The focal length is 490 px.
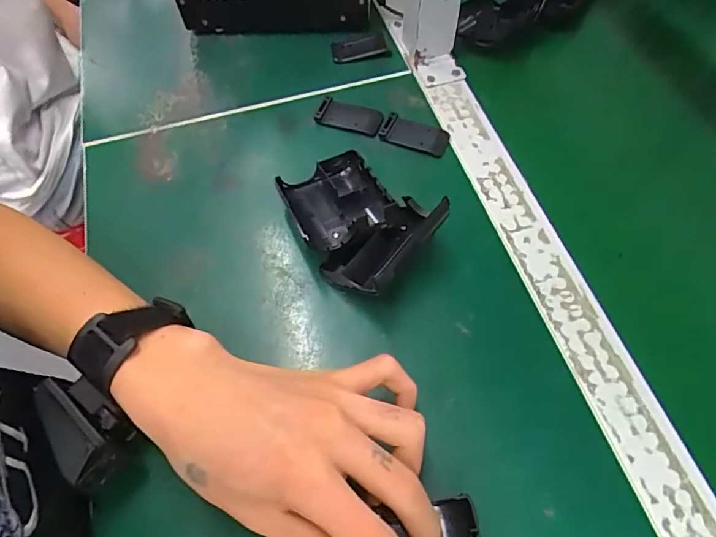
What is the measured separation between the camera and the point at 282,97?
432 millimetres

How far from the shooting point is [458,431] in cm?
29.4

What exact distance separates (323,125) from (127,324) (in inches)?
9.30

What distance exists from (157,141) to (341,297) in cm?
22.1

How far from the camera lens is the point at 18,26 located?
0.563 m

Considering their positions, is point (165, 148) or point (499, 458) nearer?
point (499, 458)

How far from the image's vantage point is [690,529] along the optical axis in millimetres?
265

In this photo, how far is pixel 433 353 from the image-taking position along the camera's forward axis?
0.318m

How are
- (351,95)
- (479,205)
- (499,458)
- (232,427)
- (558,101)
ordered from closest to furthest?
(232,427), (499,458), (479,205), (351,95), (558,101)

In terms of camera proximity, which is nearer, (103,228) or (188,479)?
(188,479)

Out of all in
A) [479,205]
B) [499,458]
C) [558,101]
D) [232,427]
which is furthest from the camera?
[558,101]

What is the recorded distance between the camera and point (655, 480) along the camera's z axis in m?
0.278

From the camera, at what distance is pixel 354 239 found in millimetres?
330

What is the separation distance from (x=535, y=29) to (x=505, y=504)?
43.3 cm

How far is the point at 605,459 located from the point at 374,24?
16.29 inches

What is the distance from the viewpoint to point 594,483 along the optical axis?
0.279 metres

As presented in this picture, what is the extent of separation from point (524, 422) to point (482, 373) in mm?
37

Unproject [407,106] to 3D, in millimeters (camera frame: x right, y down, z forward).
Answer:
(43, -141, 426)

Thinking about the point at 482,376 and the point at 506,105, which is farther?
the point at 506,105

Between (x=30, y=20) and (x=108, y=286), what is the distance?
463 millimetres

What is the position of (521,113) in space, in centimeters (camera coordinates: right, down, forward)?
(23.2, -22.0, 69.3)

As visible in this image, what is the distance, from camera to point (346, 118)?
418mm

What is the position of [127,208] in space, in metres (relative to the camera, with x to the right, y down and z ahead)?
(-0.210, -0.055, 0.444)
